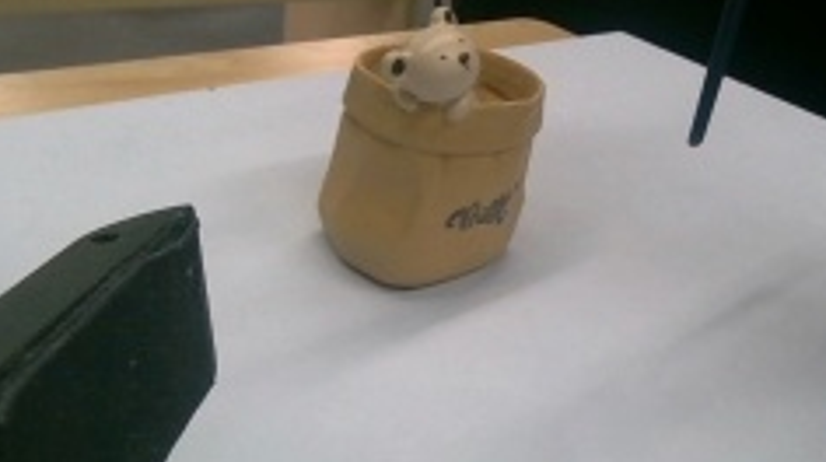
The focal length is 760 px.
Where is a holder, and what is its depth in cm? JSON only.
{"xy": [432, 176], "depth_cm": 27.5}
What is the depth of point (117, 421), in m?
0.072
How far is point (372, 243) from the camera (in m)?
0.289
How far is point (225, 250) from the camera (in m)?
0.299
